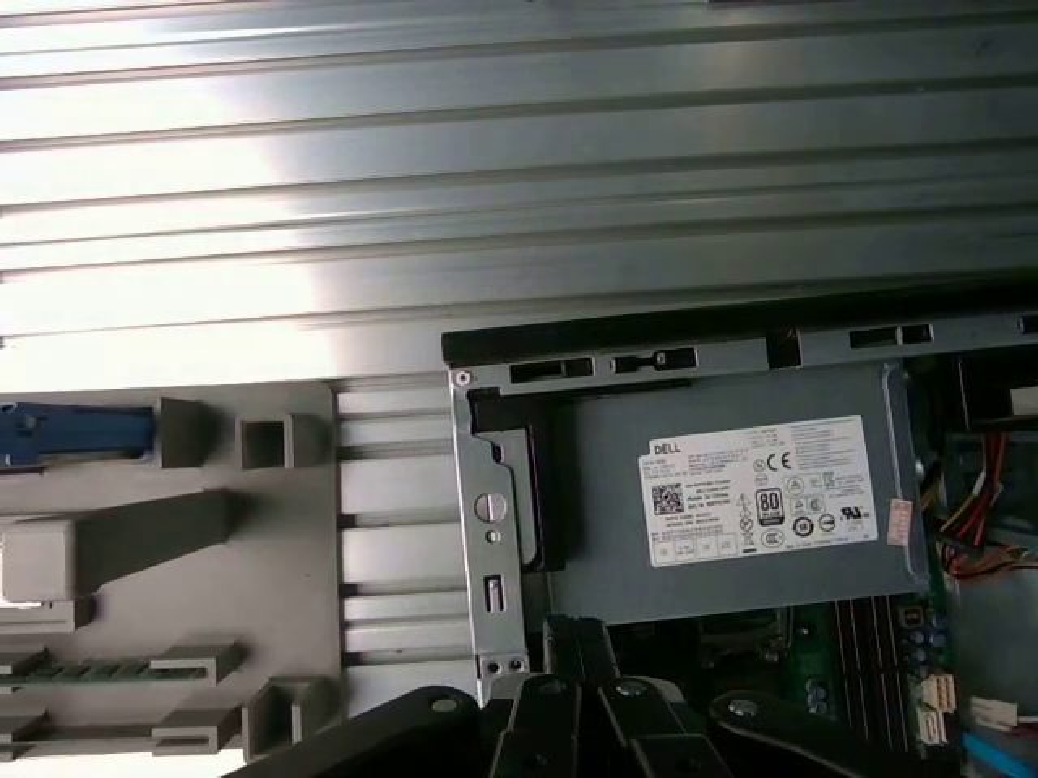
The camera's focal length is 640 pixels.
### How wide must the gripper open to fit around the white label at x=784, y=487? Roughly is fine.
0.04 m

